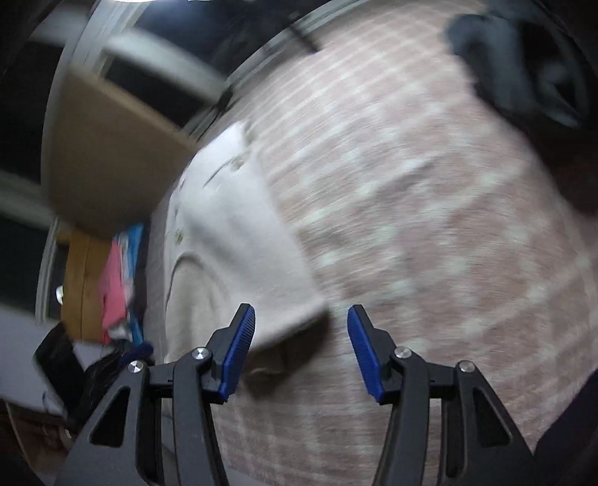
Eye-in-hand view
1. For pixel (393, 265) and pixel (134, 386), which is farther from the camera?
It would be pixel (393, 265).
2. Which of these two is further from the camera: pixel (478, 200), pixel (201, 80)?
That would be pixel (201, 80).
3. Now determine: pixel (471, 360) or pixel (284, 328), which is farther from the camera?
The farther one is pixel (284, 328).
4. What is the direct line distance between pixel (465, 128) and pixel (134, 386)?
Around 240 mm.
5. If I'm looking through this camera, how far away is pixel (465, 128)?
Close to 123 mm.
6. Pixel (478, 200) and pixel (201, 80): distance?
526 mm or so.
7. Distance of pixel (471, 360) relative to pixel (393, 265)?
Close to 86 mm.
